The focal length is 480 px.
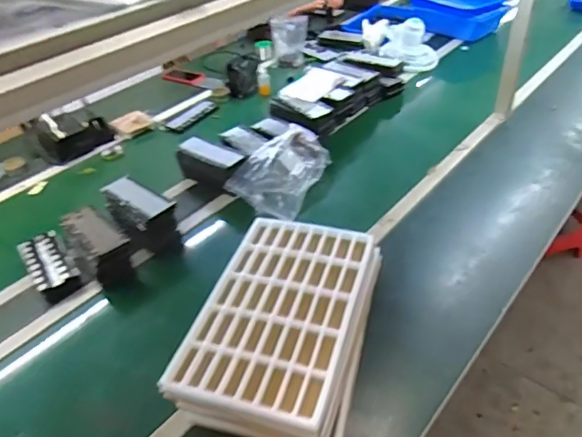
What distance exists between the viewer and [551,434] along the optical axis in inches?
55.50

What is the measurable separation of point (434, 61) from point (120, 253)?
1.312 metres

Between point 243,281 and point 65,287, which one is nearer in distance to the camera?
point 243,281

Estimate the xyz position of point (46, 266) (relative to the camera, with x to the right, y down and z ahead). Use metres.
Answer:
(-0.531, 0.104, 1.053)

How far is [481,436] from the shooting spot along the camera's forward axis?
1478 mm

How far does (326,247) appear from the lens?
942 mm

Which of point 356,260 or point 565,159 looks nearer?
point 356,260

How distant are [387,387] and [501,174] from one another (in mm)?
732

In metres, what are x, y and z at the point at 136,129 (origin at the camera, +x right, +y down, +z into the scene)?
(-0.498, -0.285, 1.558)

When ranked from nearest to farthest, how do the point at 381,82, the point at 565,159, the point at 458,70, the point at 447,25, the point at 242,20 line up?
the point at 242,20 < the point at 565,159 < the point at 381,82 < the point at 447,25 < the point at 458,70

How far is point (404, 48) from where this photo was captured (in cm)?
173.2

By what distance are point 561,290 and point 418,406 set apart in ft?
4.275

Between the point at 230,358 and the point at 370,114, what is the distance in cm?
106.2

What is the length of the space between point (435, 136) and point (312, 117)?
2.387 ft

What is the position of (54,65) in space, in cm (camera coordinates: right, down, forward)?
(-20.4, -13.2, 41.8)

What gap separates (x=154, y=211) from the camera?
3.466 ft

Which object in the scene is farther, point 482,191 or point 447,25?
point 447,25

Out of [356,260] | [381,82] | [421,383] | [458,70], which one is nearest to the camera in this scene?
[421,383]

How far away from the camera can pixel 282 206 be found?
1.207 meters

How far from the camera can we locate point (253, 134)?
4.493ft

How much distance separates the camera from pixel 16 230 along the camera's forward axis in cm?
133.8

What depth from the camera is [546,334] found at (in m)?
1.699

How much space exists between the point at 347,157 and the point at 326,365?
32.40 inches
